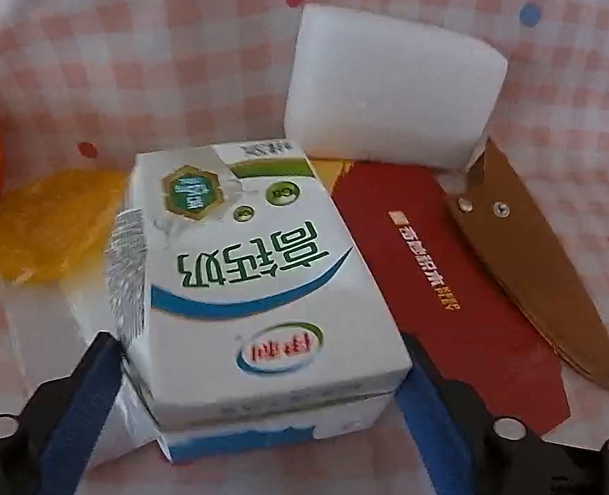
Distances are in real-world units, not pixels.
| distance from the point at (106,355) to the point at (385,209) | 5 inches |
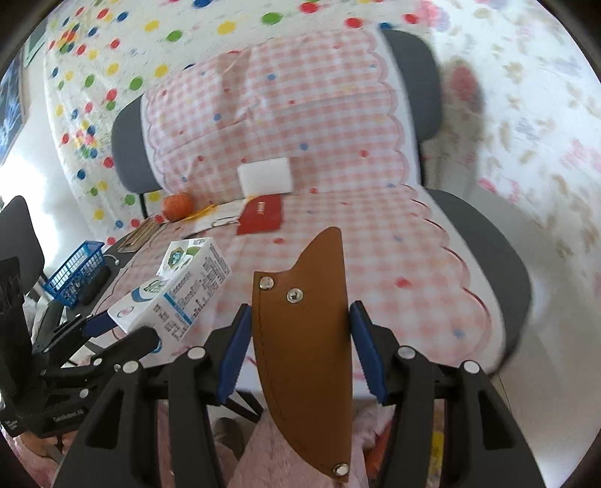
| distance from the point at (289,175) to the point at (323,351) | 15 inches |
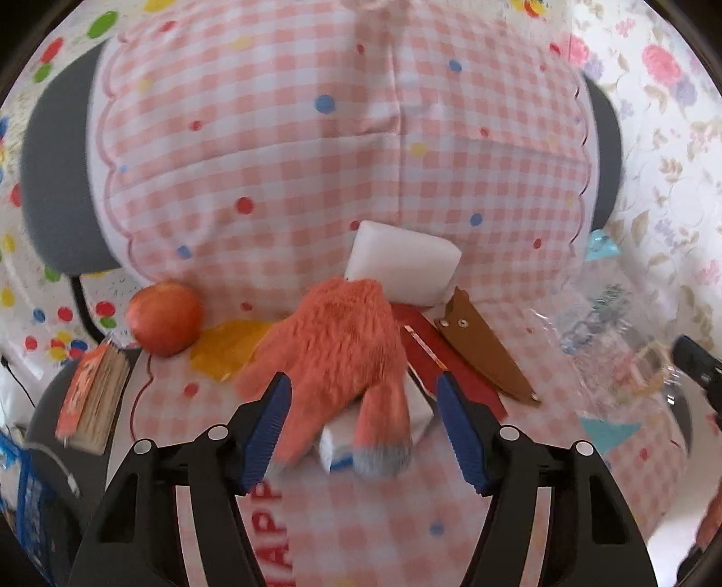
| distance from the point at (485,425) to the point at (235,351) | 9 inches |
